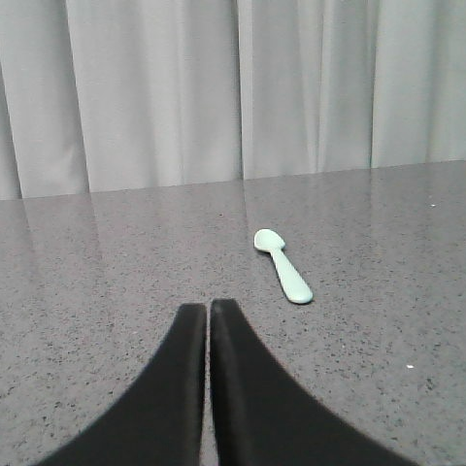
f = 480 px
does the gripper need to shift left to line up with the spoon
(A) No
(B) Yes
A

What forward distance along the gripper's axis separates the fingertips from the spoon?
(A) 0.369 m
(B) 0.757 m
(C) 1.550 m
A

